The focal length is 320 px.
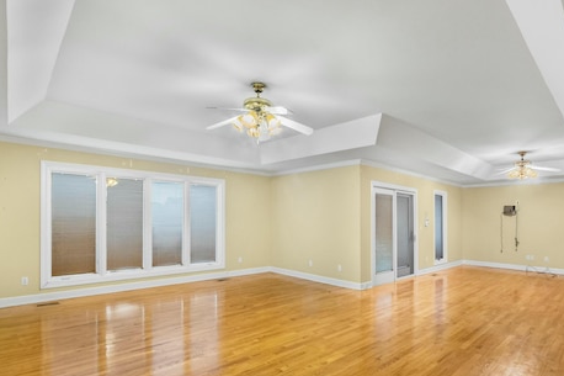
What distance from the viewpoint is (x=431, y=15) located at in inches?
92.4

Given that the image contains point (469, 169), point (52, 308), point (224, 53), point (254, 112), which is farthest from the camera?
point (469, 169)

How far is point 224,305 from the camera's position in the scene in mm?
5171

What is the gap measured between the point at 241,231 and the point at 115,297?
3.04 m

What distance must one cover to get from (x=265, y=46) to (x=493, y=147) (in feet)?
17.3

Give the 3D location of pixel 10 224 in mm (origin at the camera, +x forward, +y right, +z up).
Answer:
(5469, -4209, -611)

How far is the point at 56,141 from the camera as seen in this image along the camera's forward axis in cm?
566

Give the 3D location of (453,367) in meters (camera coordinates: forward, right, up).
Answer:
(2.74, 1.61, -1.68)

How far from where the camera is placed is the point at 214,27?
2734 millimetres

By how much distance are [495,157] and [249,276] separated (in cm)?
630

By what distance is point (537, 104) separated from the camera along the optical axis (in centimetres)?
383

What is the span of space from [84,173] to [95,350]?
3699 millimetres

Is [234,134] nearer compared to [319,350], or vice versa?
[319,350]

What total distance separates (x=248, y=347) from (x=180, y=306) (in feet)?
6.91

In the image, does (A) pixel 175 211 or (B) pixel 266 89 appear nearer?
(B) pixel 266 89

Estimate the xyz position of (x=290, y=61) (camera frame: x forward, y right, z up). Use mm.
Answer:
(3194, 98, 1199)

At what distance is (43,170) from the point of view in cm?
581

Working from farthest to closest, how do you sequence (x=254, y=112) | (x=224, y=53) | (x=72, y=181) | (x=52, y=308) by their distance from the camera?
(x=72, y=181) → (x=52, y=308) → (x=254, y=112) → (x=224, y=53)

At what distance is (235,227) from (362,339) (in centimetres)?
487

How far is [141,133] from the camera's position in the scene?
552 centimetres

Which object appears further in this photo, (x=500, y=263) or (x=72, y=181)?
(x=500, y=263)

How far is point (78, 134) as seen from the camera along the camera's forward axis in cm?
510

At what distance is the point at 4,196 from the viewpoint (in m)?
5.48
